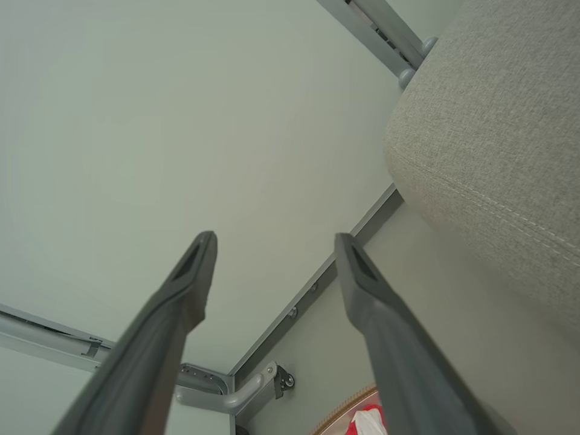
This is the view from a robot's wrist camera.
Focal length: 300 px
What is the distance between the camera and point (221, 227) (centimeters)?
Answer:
68.7 cm
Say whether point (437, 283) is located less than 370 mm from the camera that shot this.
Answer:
no
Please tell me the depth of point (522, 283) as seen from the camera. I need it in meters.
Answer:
0.226 m
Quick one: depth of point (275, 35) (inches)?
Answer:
21.2 in
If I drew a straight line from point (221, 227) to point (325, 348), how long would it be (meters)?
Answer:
0.399 m
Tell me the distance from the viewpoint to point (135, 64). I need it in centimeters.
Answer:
50.9 cm
